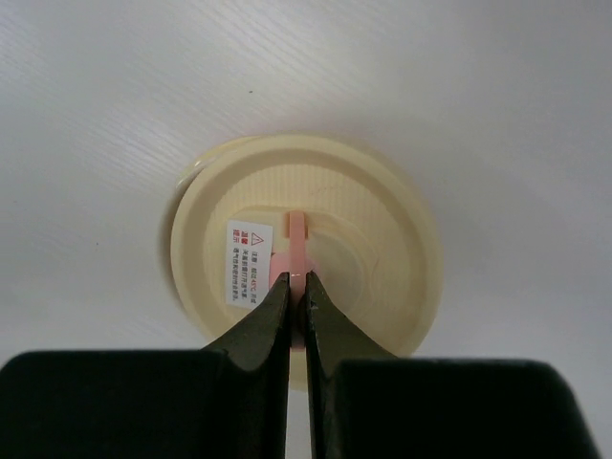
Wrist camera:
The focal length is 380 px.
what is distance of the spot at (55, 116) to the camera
22 cm
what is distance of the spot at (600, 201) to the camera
22 cm
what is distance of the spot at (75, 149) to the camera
23 cm
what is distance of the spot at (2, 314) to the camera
26 cm
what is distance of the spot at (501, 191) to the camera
22 cm
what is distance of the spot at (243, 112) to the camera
22 cm
